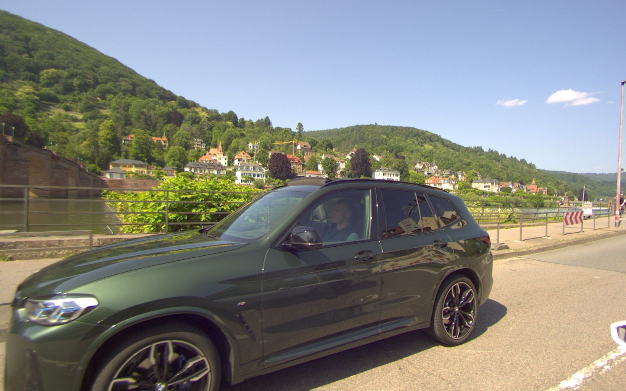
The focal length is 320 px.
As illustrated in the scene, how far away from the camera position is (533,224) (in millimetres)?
14214

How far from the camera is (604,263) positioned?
24.0 feet

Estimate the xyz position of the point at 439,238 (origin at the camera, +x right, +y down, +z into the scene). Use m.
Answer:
(1.27, 0.40, 3.29)

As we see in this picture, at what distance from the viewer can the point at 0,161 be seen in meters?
66.0

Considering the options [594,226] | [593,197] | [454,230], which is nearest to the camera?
[454,230]

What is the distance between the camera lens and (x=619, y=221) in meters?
17.4

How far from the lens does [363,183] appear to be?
10.1 ft

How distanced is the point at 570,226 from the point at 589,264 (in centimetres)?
779

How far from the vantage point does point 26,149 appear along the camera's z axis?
77412 mm

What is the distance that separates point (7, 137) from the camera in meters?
66.9

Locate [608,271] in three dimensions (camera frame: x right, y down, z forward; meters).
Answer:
(5.98, 1.44, 6.56)

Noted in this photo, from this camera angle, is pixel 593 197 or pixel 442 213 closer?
pixel 442 213

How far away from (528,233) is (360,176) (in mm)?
10796

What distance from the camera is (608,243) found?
10.3m

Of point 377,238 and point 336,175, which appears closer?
point 377,238

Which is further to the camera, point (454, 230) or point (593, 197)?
point (593, 197)

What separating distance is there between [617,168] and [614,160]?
1.59ft

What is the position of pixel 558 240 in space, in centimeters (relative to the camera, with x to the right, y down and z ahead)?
(816, 139, 1079)

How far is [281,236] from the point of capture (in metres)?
2.39

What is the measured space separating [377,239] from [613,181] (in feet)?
66.7

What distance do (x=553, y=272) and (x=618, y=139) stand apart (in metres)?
15.5

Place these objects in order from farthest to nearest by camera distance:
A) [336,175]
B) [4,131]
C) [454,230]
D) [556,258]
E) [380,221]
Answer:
1. [4,131]
2. [556,258]
3. [454,230]
4. [336,175]
5. [380,221]

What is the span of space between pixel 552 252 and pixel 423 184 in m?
7.69
